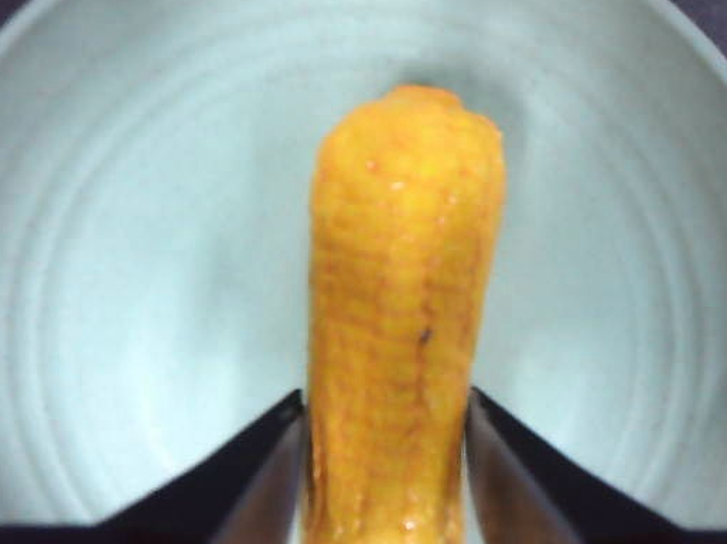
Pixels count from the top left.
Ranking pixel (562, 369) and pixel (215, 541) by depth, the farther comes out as pixel (562, 369).
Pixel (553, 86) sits 142mm from the camera.
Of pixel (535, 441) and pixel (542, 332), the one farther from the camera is pixel (542, 332).
